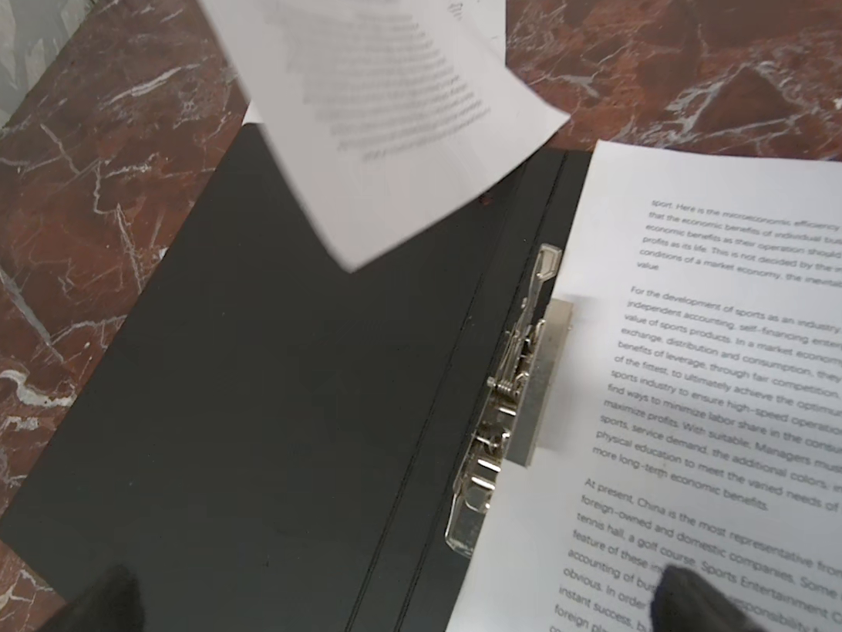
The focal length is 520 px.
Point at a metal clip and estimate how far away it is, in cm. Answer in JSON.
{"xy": [520, 377], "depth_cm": 22.9}
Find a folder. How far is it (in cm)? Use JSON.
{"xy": [304, 410], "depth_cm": 27.4}
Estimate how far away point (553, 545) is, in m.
0.201
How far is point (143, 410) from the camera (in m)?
0.315
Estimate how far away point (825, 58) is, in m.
0.261
